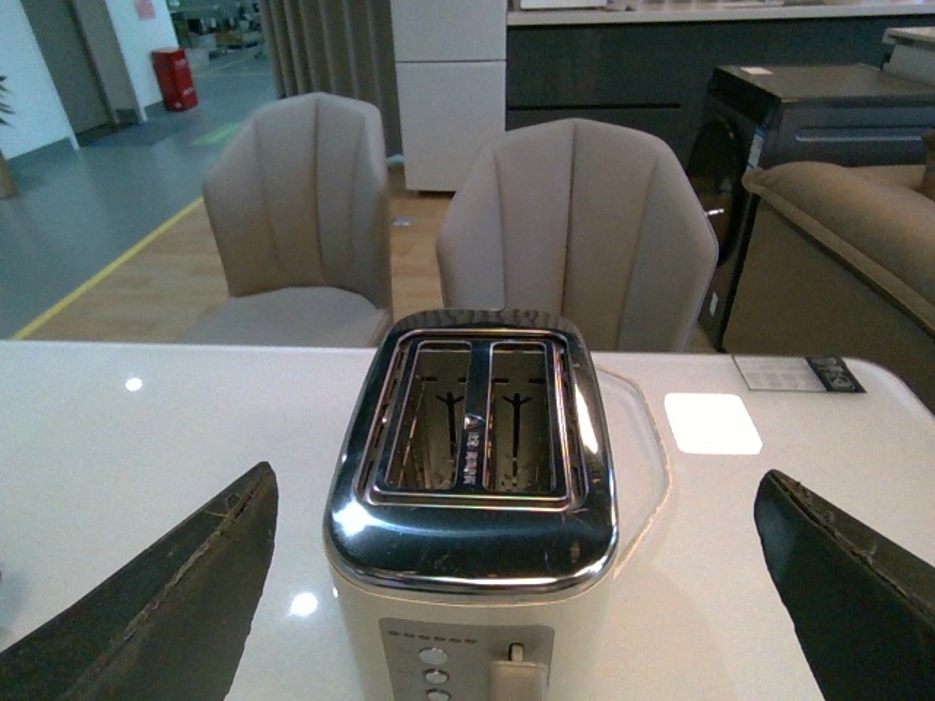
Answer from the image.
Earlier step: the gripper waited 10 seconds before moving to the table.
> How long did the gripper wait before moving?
10 seconds
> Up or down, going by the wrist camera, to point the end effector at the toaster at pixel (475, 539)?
down
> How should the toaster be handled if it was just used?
Let it cool before touching its metal top, which may be hot.
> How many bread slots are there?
There are two bread slots.
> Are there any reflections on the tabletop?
Yes, bright spots of light reflect off the glossy white tabletop.
